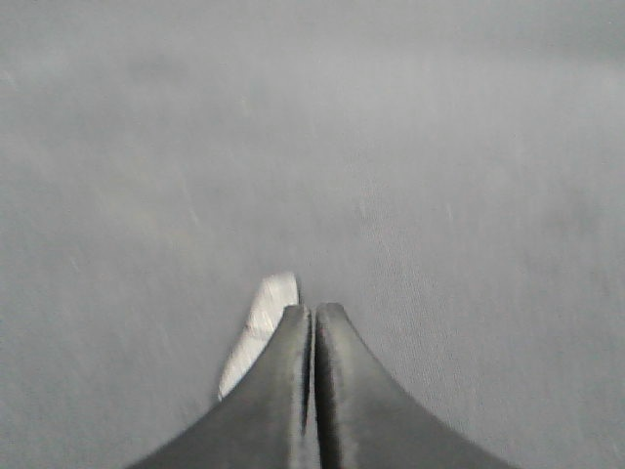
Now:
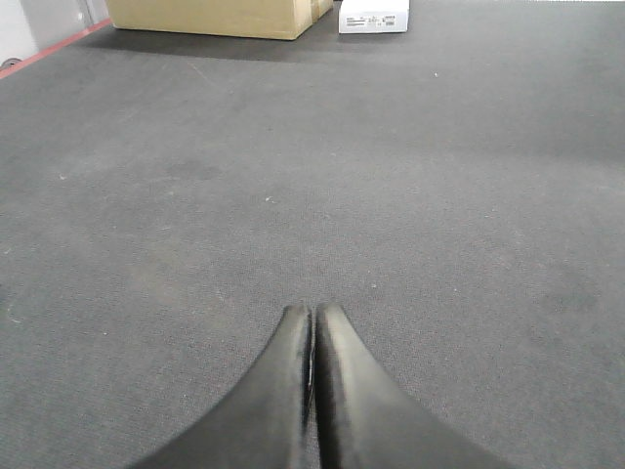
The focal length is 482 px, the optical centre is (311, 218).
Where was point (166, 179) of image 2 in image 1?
[128, 80]
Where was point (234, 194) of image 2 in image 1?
[207, 100]
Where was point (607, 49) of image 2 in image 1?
out of view
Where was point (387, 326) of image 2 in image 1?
[377, 253]
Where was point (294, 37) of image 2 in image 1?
out of view
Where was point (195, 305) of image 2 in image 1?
[170, 230]
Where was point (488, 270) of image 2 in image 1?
[486, 188]
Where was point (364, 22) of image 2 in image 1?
out of view
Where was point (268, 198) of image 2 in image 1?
[245, 105]
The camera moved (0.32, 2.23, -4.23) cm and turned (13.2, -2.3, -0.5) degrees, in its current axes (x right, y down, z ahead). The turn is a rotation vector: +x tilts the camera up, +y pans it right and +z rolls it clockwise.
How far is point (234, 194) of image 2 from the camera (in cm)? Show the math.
Match in image 1: (207, 100)
Lens distortion: small
Without the rotation = (207, 100) rotated by (-13.2, 2.3, 0.5) degrees = (230, 213)
Parallax in y = 213 - 194 = 19 px
Pixels from centre = 213 - 218 = -5 px
Depth = (focal length × move down - pixels from centre × move ahead) / parallax = (482 × 2.23 - (-5) × (-4.23)) / 19 = (1074.86 - 21.15) / 19 = 1053.71 / 19 = 55.5 cm
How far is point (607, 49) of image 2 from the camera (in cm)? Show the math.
Match in image 1: out of view, so can't triangulate
Depth ≈ 84.8 cm
